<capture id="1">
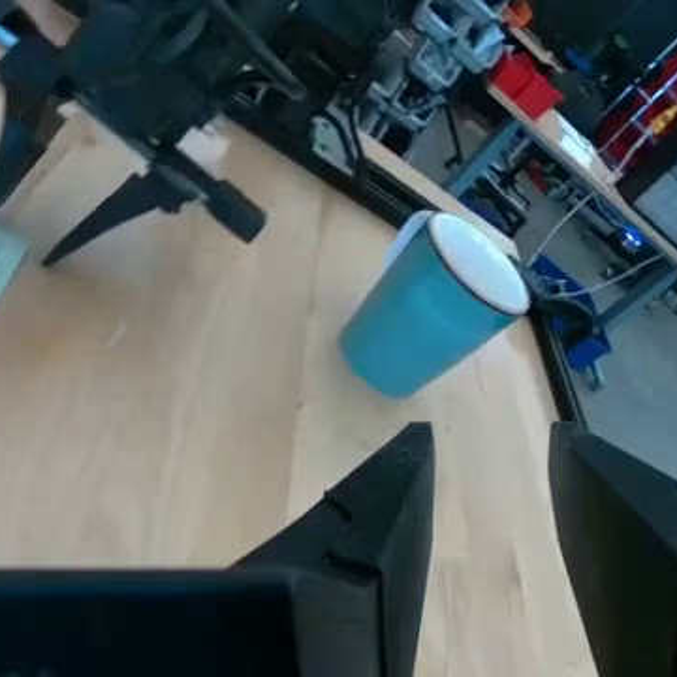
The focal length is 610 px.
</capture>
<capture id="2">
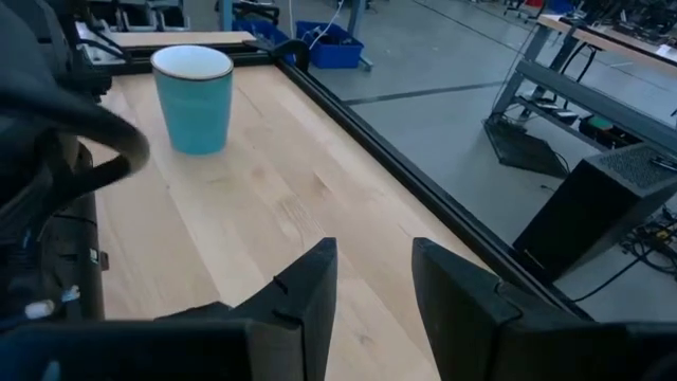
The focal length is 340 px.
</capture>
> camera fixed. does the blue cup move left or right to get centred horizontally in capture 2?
Right
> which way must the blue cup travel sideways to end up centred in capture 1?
Left
